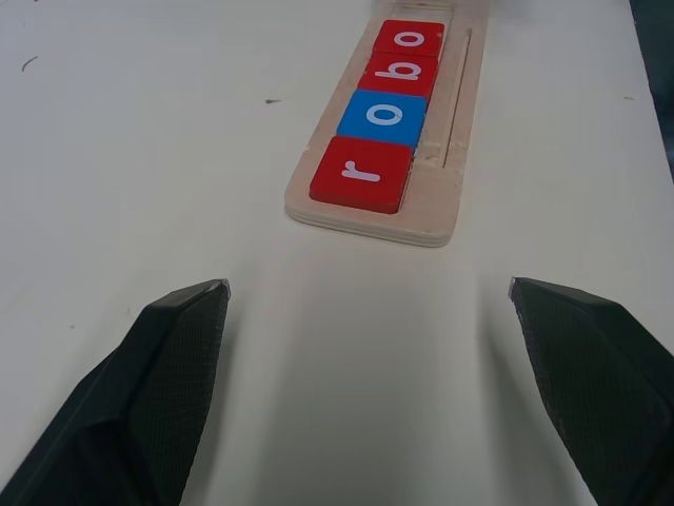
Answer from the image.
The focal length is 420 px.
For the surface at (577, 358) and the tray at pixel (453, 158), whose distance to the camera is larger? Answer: the tray at pixel (453, 158)
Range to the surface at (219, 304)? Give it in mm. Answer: about 100 mm
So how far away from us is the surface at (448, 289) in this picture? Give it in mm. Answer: about 125 mm
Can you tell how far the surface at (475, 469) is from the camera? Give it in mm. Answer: about 97 mm
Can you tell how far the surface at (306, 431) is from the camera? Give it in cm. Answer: about 10.3 cm
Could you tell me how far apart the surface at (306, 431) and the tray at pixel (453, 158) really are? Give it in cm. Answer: about 10.2 cm
